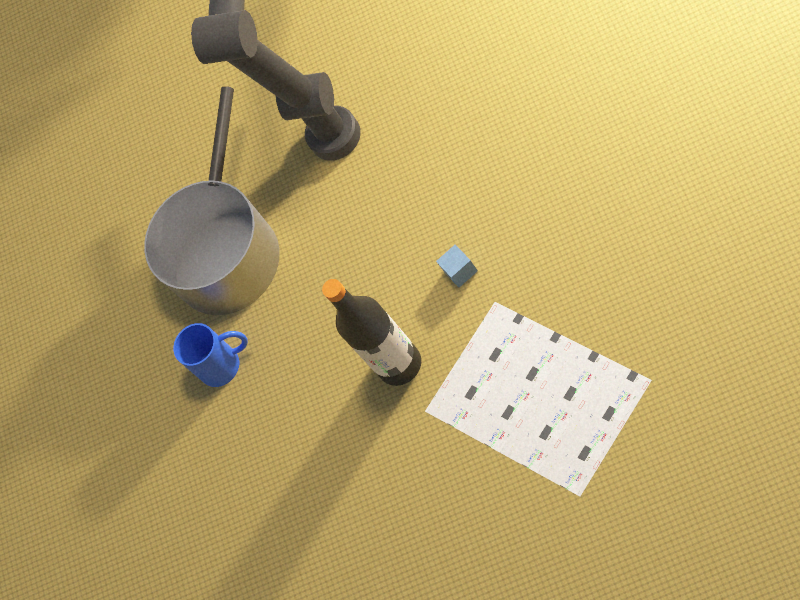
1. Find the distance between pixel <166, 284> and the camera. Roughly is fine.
Approx. 3.0 metres.
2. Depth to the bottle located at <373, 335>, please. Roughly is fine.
Approx. 2.8 metres.
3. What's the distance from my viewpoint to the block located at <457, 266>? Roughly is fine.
Approx. 2.9 metres.
